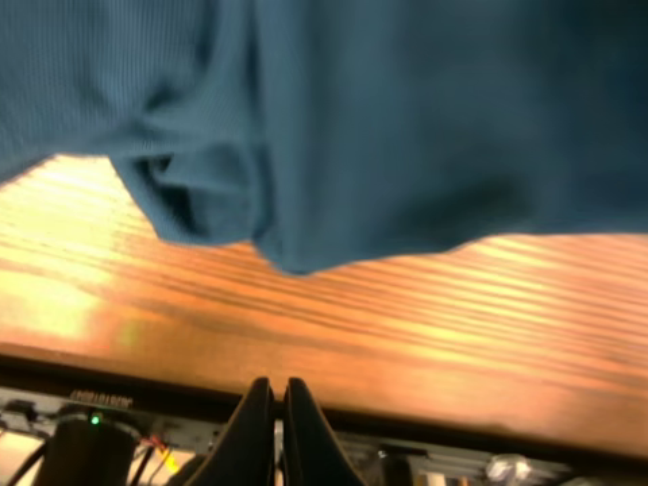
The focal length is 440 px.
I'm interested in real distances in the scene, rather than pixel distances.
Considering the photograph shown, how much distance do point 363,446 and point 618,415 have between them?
0.200 meters

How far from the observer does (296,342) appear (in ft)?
0.964

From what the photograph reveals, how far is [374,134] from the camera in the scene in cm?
13.3

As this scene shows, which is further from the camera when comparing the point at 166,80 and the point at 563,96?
the point at 563,96

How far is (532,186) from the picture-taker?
0.175 m

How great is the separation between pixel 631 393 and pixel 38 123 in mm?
400

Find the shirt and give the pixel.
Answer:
(392,122)

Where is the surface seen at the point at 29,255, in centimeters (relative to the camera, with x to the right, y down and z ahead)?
(-16.9, 0.7, 23.6)

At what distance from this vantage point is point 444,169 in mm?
154

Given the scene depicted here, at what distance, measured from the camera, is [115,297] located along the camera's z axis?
0.860 ft

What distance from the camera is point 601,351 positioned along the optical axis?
0.297 metres

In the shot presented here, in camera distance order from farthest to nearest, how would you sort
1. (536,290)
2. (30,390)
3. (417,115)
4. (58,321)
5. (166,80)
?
(30,390) → (58,321) → (536,290) → (417,115) → (166,80)

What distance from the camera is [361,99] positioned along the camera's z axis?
0.125 m

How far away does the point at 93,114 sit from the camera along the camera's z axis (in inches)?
4.60

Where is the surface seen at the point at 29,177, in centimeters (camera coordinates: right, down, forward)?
(-14.2, -3.2, 19.7)

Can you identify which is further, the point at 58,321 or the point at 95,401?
the point at 95,401

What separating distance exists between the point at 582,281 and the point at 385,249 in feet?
0.490
